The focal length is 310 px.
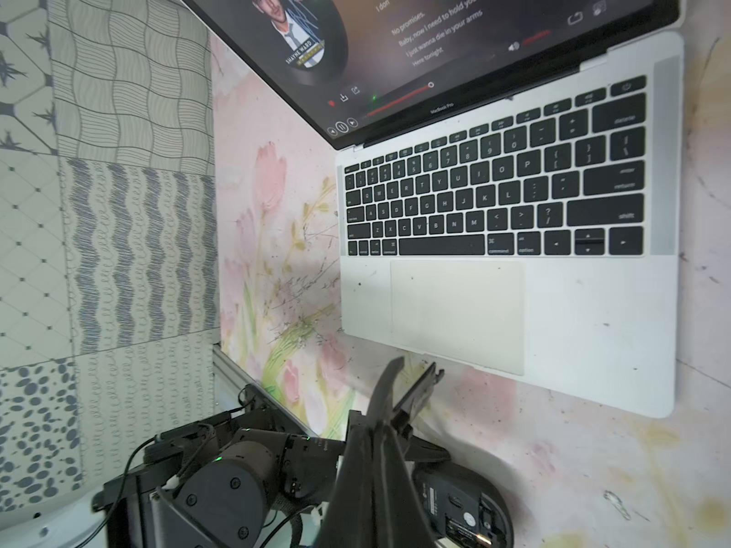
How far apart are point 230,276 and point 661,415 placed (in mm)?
690

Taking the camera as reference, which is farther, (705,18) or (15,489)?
(15,489)

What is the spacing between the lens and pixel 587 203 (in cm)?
20.4

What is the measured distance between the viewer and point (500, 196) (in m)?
0.244

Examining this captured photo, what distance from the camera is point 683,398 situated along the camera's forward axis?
0.608 feet

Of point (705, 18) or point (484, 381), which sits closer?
point (705, 18)

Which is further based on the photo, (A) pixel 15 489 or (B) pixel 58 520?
(A) pixel 15 489

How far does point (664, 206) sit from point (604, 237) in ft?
0.107

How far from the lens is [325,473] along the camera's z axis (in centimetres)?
27.4

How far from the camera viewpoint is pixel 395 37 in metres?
0.227

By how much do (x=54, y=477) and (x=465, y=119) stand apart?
922 mm

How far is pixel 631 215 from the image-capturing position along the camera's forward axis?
188 mm

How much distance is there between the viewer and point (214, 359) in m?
0.790

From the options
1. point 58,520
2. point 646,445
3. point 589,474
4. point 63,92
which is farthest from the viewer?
point 63,92

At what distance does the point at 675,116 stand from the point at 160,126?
808mm

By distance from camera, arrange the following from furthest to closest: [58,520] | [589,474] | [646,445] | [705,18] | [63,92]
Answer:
[63,92], [58,520], [589,474], [646,445], [705,18]

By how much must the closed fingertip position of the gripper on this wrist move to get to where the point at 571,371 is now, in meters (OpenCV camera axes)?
(0.145, 0.016, 0.122)

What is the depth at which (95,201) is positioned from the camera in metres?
0.596

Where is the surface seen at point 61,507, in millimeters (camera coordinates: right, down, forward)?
(-243, 174, 251)

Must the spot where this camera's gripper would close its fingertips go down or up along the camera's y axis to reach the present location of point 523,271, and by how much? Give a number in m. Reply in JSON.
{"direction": "up", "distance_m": 0.051}

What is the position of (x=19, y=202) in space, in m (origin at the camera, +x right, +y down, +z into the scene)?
(-0.592, -0.115, 0.528)

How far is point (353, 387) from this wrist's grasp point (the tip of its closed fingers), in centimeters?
32.4

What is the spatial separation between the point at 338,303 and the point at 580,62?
327 mm

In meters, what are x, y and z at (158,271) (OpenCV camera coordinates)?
(-0.460, -0.006, 0.688)

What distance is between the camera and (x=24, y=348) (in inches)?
21.98

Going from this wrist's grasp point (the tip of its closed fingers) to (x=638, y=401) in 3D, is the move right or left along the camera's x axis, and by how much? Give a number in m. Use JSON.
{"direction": "right", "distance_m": 0.170}

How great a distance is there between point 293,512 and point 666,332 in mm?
303
